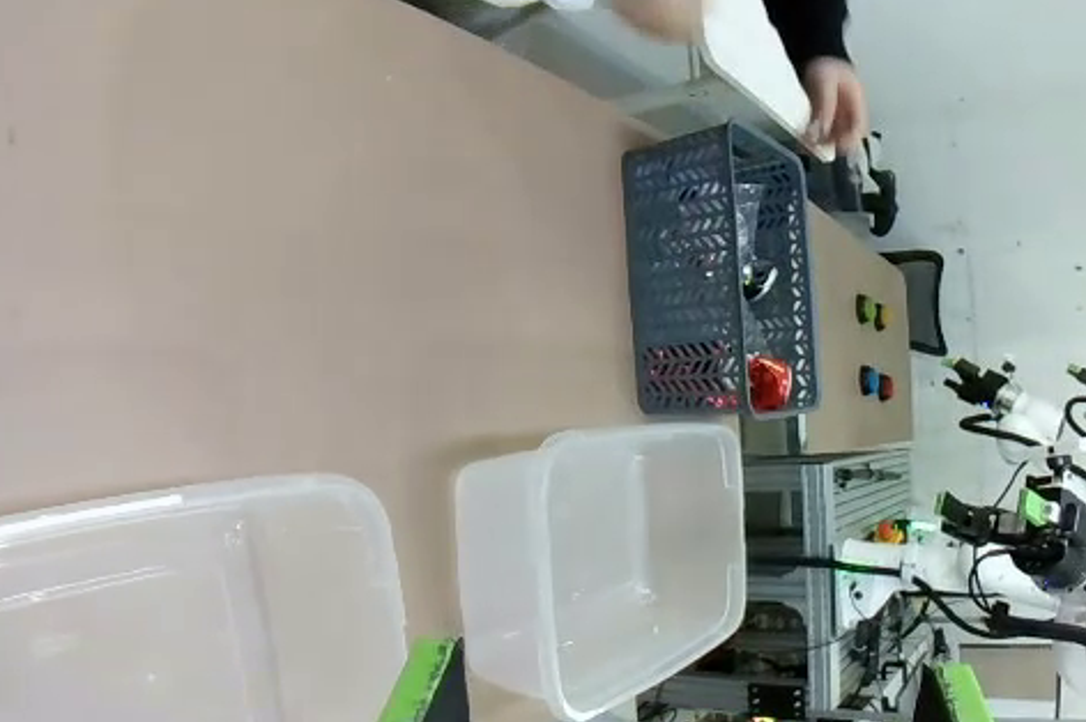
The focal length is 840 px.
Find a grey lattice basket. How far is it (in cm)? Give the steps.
Location: (698, 325)
Opposite edges: (711, 128), (729, 413)
Size in pixels = sqrt((729 - 711)^2 + (413 - 128)^2) = 286 px
Real size: about 27.5 cm
Depth = focal length * real size / size in pixels = 840 * 27.5 / 286 = 80.8 cm
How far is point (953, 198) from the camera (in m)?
3.021
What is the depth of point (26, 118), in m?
0.322
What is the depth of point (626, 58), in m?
2.331
